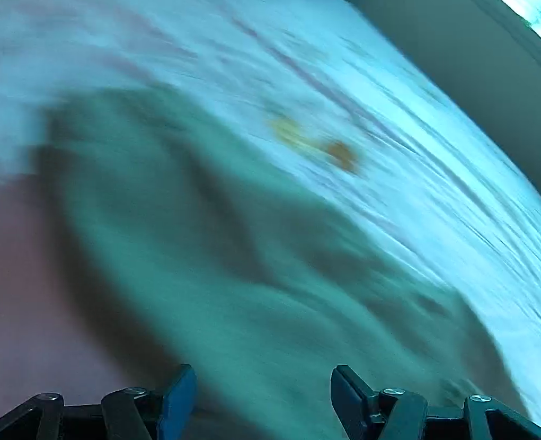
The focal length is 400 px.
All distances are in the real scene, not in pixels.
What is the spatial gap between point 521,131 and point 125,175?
1.795m

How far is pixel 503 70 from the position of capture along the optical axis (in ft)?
4.732

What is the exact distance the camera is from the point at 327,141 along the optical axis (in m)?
0.472

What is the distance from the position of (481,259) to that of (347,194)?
0.241 metres

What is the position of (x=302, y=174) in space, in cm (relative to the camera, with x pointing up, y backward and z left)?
(4.6, -39.0, -3.2)

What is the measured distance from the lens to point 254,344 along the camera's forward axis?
21.0 centimetres

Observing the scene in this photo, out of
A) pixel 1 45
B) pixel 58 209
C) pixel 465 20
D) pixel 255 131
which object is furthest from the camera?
pixel 465 20

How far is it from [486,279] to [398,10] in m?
1.513

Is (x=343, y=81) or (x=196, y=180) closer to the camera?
(x=196, y=180)

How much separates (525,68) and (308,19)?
1.203 metres

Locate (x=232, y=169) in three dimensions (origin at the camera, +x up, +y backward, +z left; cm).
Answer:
(3.7, -28.7, 2.8)

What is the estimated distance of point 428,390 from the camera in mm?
238

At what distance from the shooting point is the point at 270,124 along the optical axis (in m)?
0.424

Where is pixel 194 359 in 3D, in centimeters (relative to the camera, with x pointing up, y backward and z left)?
(-6.8, -18.4, 3.8)

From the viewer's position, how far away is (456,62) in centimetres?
151.6

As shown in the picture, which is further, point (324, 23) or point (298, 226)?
point (324, 23)

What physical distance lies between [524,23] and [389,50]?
0.803 metres

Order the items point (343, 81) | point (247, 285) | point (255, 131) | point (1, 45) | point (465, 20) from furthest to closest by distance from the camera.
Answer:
point (465, 20)
point (343, 81)
point (255, 131)
point (1, 45)
point (247, 285)

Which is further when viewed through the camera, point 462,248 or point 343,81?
point 343,81

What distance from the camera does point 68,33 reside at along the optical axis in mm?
333

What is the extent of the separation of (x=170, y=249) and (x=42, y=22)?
30.5 cm

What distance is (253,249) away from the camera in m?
0.255

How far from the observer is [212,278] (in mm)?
226
